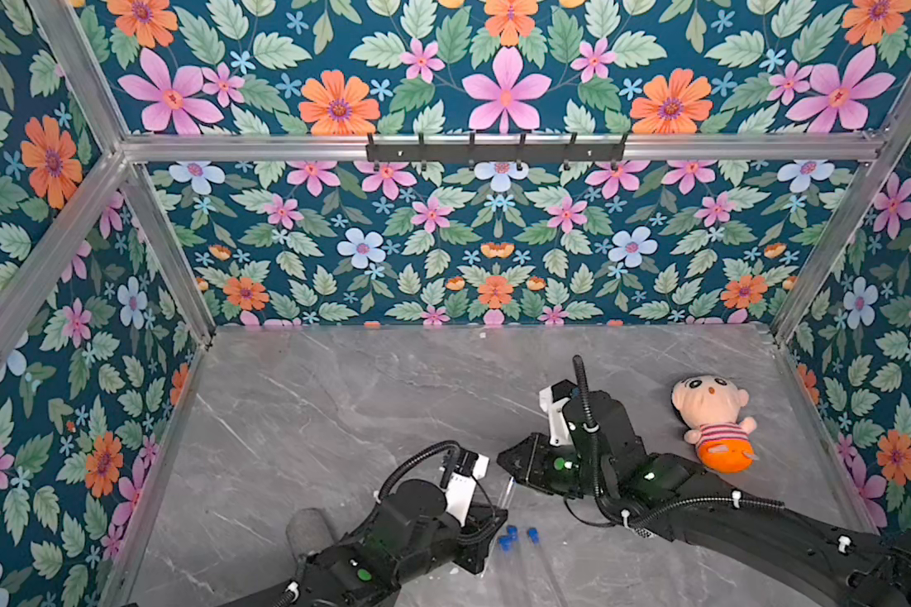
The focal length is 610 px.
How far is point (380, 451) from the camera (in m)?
1.050
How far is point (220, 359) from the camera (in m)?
1.184
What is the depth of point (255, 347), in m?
1.203
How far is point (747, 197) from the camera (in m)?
1.040
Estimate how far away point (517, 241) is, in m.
1.109
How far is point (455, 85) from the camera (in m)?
0.889
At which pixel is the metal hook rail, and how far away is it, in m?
(421, 152), 0.939 m
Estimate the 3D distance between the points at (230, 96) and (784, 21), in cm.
79.1
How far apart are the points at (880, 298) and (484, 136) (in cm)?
70.0
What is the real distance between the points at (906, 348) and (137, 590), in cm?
122.4
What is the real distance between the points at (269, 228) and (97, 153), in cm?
27.5
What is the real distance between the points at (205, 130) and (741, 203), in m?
0.897
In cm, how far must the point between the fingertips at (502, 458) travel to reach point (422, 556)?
20.9
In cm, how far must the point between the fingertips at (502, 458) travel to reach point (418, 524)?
24.2
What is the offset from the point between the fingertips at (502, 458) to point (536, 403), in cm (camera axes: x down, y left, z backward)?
-6.9, -8.1, -26.6
